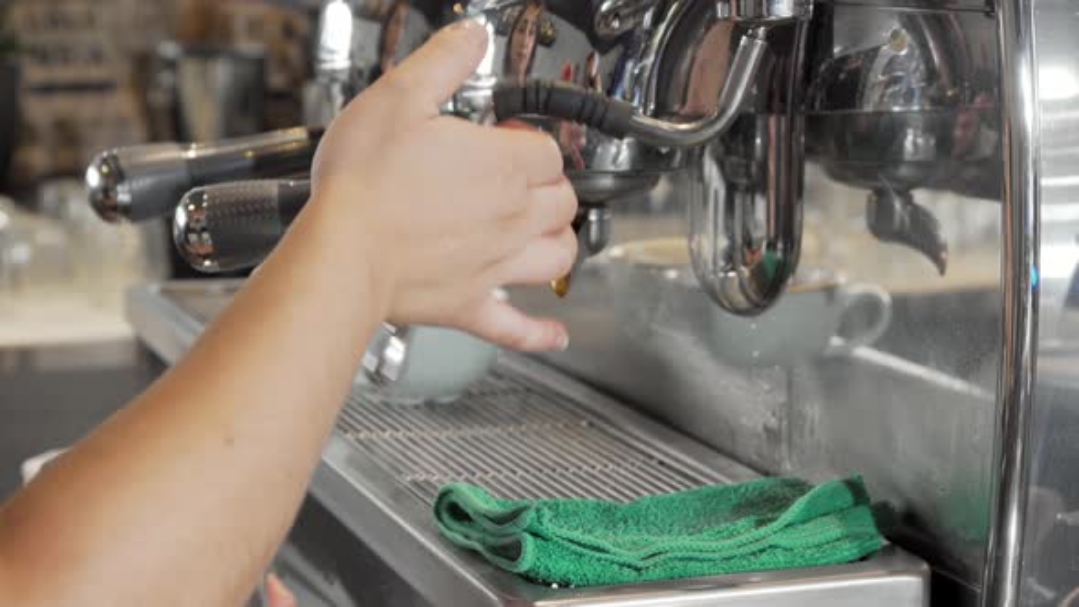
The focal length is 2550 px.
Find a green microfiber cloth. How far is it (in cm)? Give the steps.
Pixel: (662, 532)
Edge pixels: (447, 536), (875, 525)
Apparent span = sqrt((875 - 447)^2 + (536 - 525)^2) = 428 px
Actual span ≈ 19.4 cm
Depth = focal length * actual span / apparent span = 2550 * 19.4 / 428 = 115.6 cm
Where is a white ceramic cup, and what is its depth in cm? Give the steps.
Pixel: (428, 362)
Edge pixels: (355, 377), (498, 350)
Apparent span = sqrt((498 - 355)^2 + (377 - 350)^2) = 146 px
Actual span ≈ 8.6 cm
Depth = focal length * actual span / apparent span = 2550 * 8.6 / 146 = 150.2 cm
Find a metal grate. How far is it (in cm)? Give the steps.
Pixel: (511, 445)
Edge pixels: (339, 423), (712, 481)
Apparent span = sqrt((712 - 339)^2 + (481 - 423)^2) = 377 px
Actual span ≈ 20.9 cm
Depth = focal length * actual span / apparent span = 2550 * 20.9 / 377 = 141.4 cm
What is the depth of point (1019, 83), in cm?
108.5
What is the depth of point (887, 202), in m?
1.251
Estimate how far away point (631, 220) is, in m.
1.604
